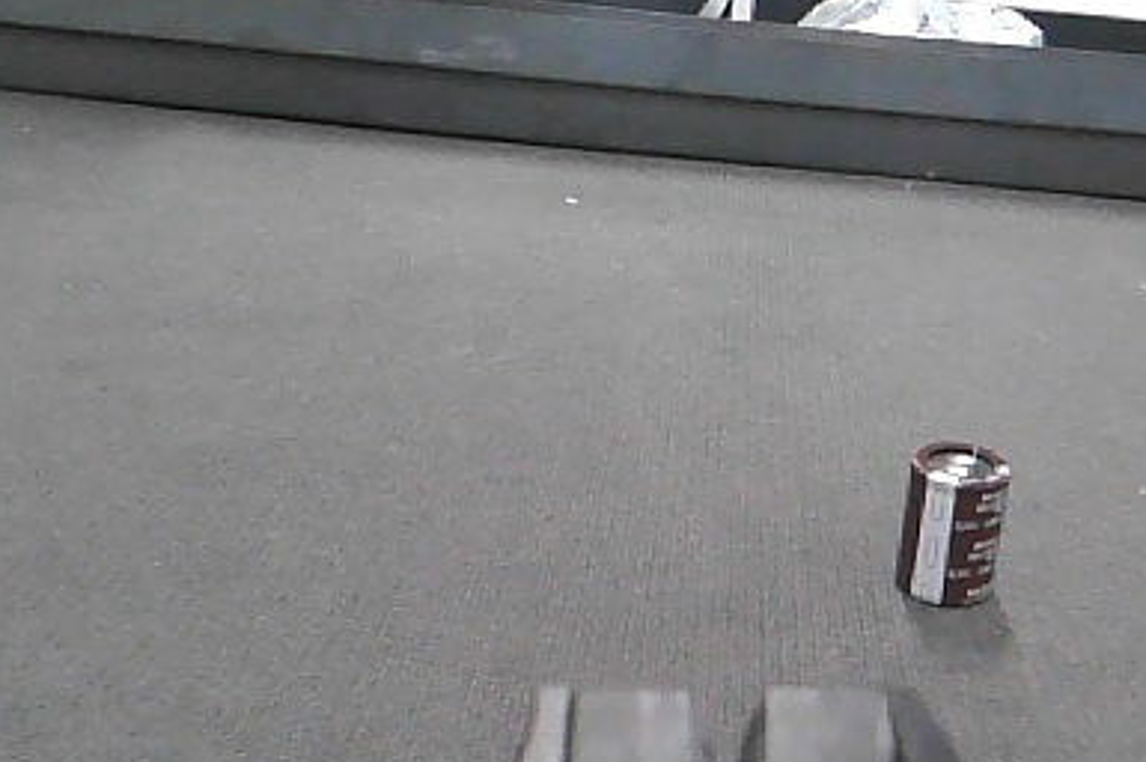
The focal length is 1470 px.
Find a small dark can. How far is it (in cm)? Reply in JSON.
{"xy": [956, 528], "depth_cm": 43.2}
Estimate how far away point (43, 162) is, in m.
0.813
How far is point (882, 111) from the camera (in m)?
0.889
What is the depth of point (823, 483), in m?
0.520
